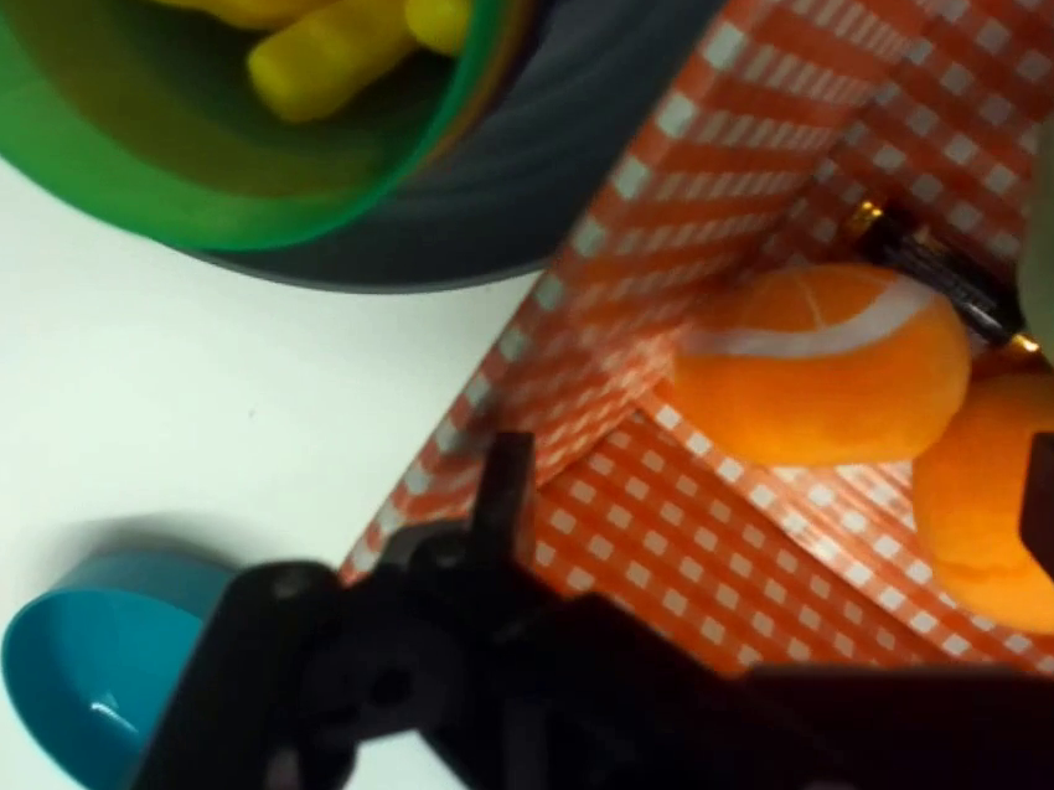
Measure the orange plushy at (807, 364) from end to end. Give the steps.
Real size: about 5.9 cm
Endpoints: (675, 364), (969, 364)
Apparent size = 969 - 675 = 294 px
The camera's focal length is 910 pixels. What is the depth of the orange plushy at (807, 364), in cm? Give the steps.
Distance = focal length * real size / apparent size = 910 * 5.9 / 294 = 18.3 cm
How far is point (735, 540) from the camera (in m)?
0.237
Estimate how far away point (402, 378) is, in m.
0.261
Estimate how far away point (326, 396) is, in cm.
26.9
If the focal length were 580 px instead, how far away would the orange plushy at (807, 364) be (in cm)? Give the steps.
Distance = focal length * real size / apparent size = 580 * 5.9 / 294 = 11.6 cm
